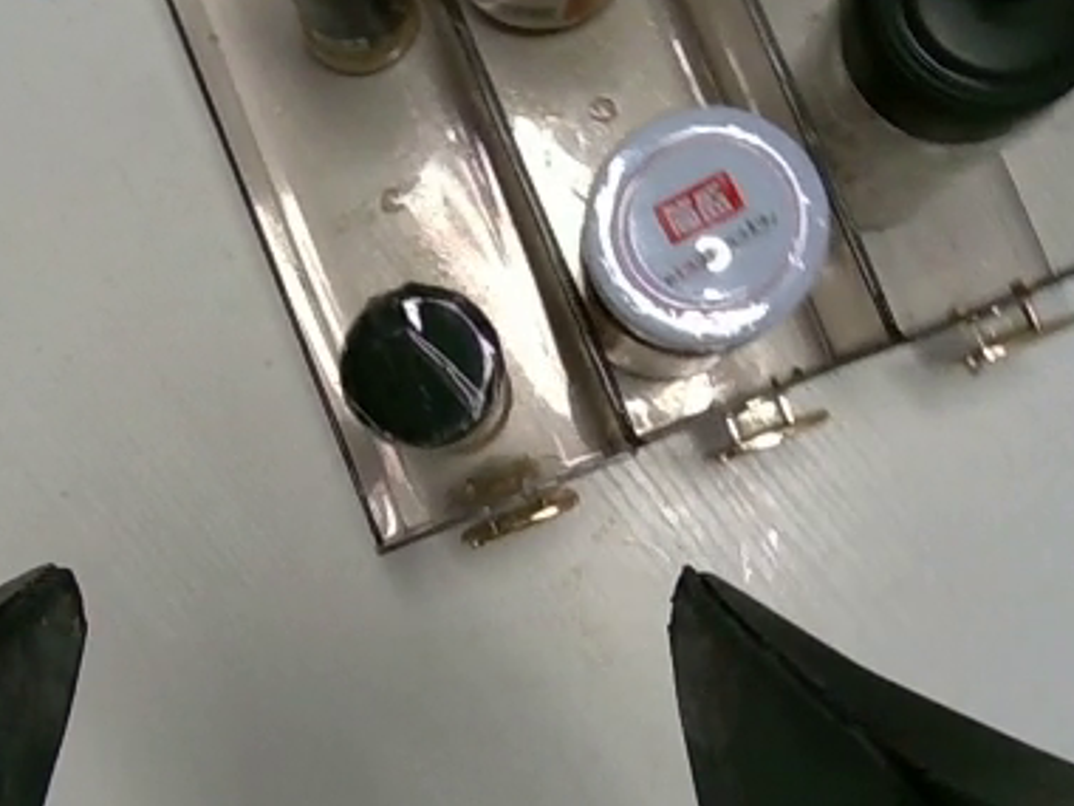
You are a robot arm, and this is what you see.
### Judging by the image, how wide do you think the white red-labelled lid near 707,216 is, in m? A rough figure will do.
0.06

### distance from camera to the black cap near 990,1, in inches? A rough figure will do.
10

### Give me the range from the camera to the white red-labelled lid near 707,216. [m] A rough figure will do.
0.28

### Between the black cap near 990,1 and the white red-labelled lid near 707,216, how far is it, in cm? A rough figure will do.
8

